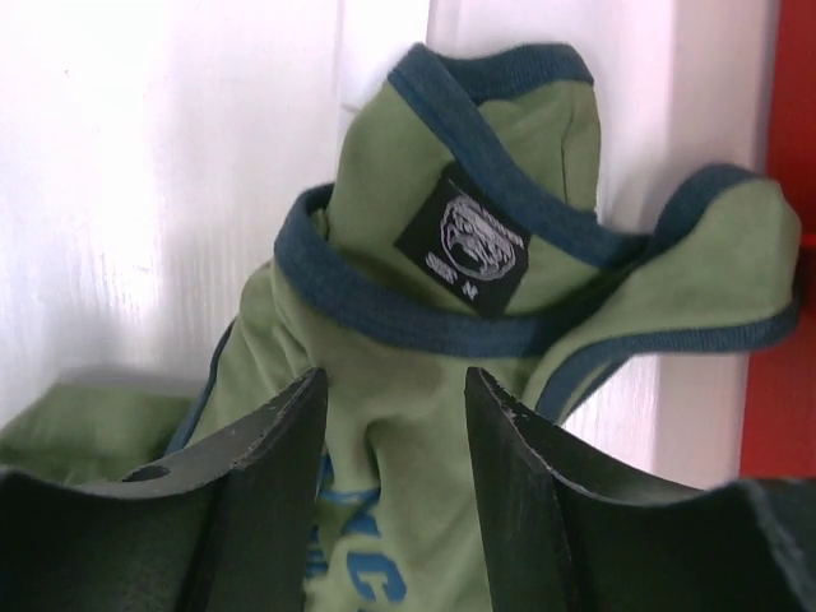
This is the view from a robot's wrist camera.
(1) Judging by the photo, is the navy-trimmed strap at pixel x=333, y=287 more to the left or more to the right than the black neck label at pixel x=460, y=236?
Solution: left
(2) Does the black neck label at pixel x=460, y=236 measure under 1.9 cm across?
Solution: No.
